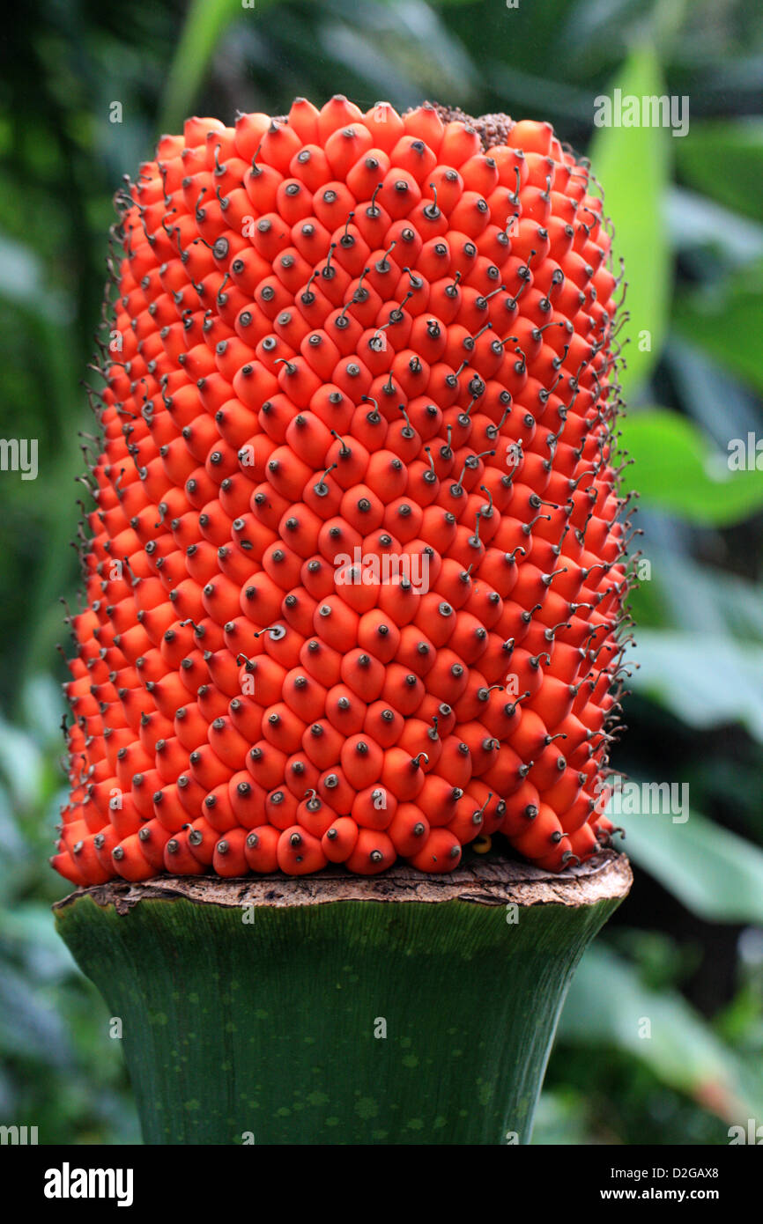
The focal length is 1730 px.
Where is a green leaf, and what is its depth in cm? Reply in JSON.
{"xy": [638, 213], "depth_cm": 137.2}
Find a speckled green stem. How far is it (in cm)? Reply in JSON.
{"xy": [341, 999], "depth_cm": 66.3}
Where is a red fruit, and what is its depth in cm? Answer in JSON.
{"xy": [353, 505], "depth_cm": 66.4}
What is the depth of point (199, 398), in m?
0.696
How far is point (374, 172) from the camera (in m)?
0.672
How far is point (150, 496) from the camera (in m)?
0.710
